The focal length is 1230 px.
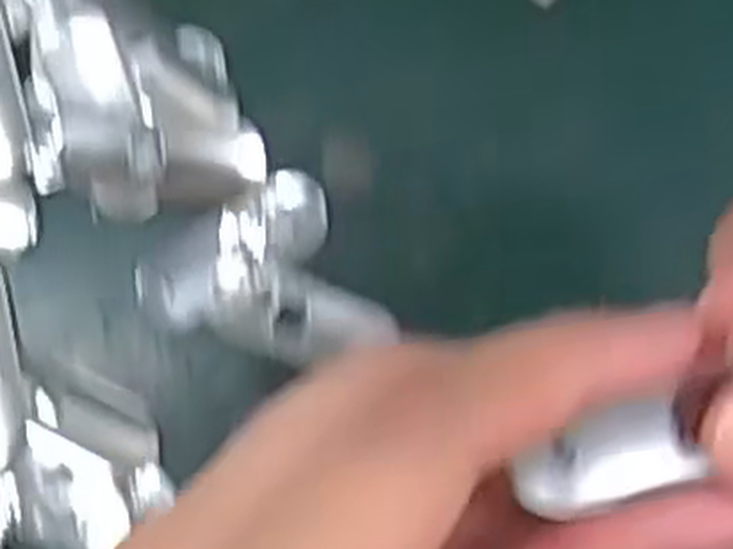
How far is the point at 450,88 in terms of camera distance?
0.315 meters

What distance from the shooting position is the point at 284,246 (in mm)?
303

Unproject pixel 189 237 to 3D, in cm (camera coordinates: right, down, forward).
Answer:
(-4.4, -0.9, 30.1)

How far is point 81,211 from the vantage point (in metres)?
0.299

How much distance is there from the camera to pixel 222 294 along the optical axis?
0.300 m

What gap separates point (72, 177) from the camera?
298 millimetres

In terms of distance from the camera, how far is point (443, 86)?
314mm

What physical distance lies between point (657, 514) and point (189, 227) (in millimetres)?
152

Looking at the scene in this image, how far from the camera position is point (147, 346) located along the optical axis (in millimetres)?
298

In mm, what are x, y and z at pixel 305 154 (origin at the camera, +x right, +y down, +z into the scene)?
(-16, -30, 307)

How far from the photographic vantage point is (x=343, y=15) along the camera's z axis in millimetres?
311

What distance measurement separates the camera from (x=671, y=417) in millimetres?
186

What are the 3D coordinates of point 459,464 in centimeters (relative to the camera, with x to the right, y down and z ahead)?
(1.1, 2.4, 16.1)
